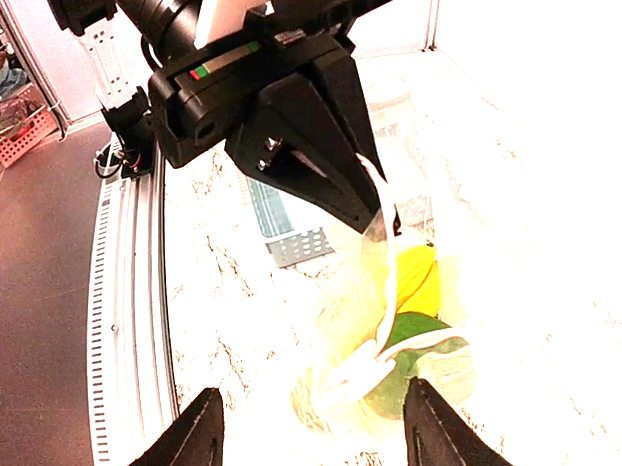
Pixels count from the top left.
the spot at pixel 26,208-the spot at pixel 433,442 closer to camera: spot at pixel 433,442
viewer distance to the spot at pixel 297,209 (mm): 525
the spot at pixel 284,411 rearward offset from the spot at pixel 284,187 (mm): 193
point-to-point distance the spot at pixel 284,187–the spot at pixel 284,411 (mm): 293
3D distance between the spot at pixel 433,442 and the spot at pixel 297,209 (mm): 467
